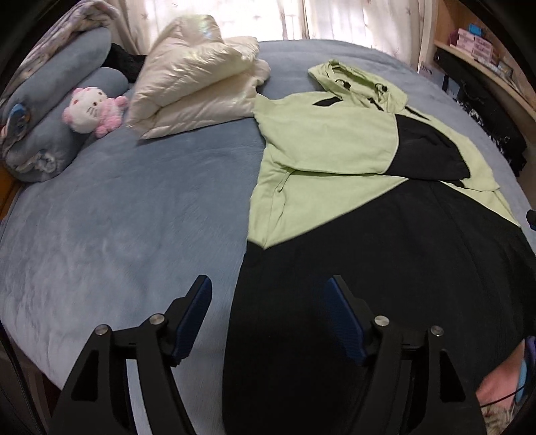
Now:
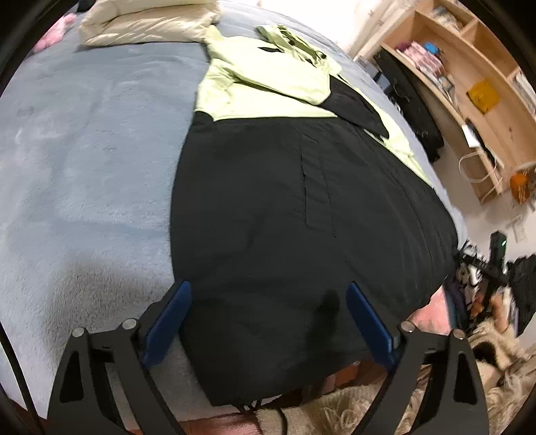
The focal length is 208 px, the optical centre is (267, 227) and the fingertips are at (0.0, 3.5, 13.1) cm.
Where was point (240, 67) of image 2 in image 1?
[292, 153]
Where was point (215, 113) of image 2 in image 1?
[265, 239]
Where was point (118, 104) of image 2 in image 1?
[182, 227]
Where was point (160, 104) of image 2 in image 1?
[218, 227]
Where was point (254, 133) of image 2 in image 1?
[303, 254]
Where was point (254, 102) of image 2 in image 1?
[310, 203]
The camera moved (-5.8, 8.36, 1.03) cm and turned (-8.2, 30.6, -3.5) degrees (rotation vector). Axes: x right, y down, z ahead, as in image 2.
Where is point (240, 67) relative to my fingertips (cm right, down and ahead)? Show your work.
Same point in image 1: (292, 153)
Lens distortion: too large to triangulate
Depth ~ 21.5 cm
Right of the camera ~ -3.6 cm
Down from the camera ~ -21.4 cm
Offset = (right, down, depth) - fingertips = (-3.6, -21.4, 21.5) - (0.0, 3.5, 13.1) = (-3.6, -24.9, 8.4) cm
Between the fingers? no
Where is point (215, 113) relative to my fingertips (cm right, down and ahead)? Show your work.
Same point in image 1: (265, 239)
Lens distortion: too large to triangulate
Depth ~ 16.2 cm
Right of the camera ~ -4.7 cm
Down from the camera ~ -10.2 cm
Offset = (right, down, depth) - fingertips = (-4.7, -10.2, 16.2) - (0.0, 3.5, 13.1) = (-4.7, -13.7, 3.1) cm
Between the fingers? no
